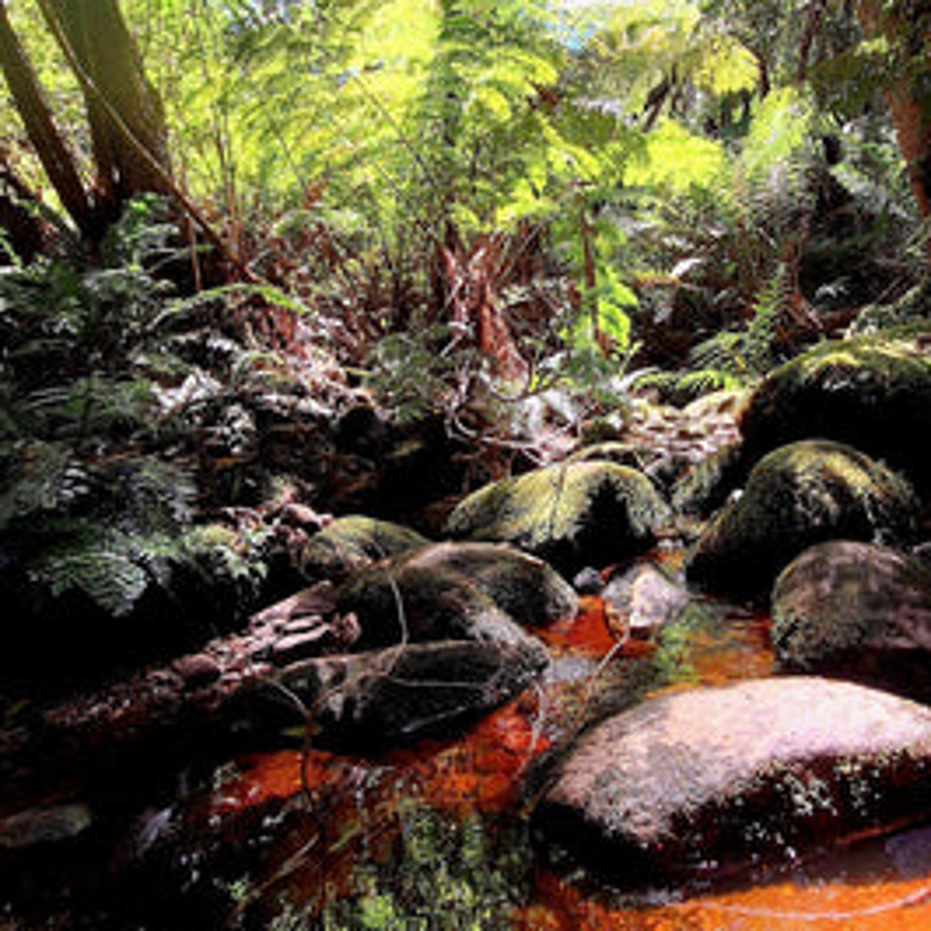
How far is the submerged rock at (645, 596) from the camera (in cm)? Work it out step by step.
Endpoints: (601, 599), (688, 599)
True span: about 27.9 cm
Apparent span = 688 - 601 = 87 px
Focal length: about 740 px
Distance from the camera = focal length * true span / apparent span = 740 * 27.9 / 87 = 237.3 cm
